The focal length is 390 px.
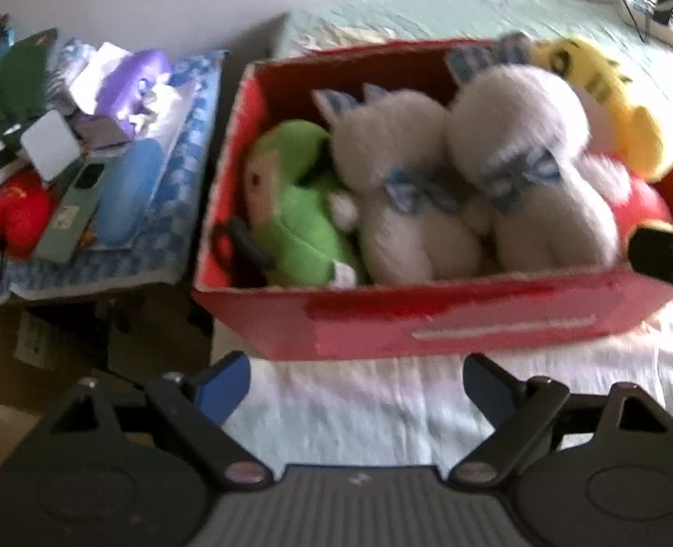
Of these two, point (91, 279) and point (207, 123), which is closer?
point (91, 279)

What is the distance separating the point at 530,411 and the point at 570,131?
145mm

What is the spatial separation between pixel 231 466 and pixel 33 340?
1285 millimetres

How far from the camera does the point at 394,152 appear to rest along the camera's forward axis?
0.630 ft

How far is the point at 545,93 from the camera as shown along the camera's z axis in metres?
0.152

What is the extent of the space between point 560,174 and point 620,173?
0.136 ft

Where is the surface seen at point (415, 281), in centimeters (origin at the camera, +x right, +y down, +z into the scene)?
(4.1, 0.4, 20.0)

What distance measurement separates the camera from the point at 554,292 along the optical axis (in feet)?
0.547

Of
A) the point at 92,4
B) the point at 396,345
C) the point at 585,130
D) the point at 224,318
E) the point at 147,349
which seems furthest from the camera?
the point at 147,349

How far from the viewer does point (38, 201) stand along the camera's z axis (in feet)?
1.370

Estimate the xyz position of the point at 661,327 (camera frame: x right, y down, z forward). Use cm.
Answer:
(26.8, 4.7, 24.2)

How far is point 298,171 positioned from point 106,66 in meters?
0.480

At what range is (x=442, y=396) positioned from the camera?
0.261 m

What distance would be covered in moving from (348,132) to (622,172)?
5.91 inches

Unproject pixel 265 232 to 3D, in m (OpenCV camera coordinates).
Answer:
(-0.040, -0.023, 0.218)

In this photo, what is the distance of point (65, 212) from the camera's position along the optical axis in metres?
0.413

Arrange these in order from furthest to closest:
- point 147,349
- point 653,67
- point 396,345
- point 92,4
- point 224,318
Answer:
1. point 147,349
2. point 92,4
3. point 653,67
4. point 396,345
5. point 224,318

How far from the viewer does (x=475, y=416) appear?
0.250 meters

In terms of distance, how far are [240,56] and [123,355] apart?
66.1 cm

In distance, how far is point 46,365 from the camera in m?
0.956

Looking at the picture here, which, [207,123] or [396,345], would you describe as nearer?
[396,345]

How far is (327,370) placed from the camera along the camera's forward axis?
0.284 metres

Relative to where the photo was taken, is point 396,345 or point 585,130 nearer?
point 585,130
